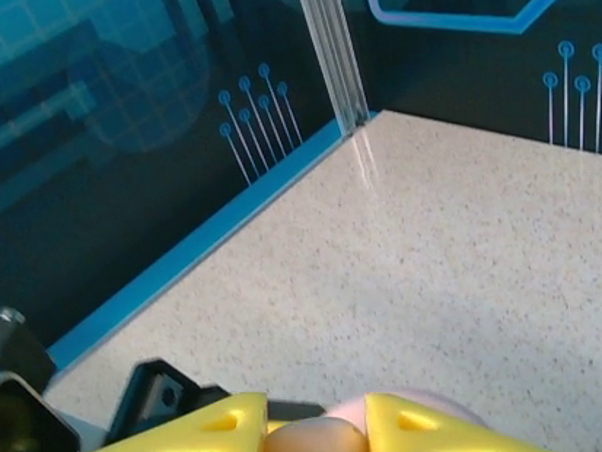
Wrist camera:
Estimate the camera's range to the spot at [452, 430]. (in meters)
Close to 0.076 meters.
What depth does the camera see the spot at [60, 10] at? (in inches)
Approximately 23.3 inches.
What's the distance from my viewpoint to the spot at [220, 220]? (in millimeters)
The spot at [220, 220] sits about 790 millimeters away.
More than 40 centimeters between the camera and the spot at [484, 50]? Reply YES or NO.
YES
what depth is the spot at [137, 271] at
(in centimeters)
That's 75.2 centimeters.
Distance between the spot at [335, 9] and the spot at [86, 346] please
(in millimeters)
The distance is about 557 millimeters.
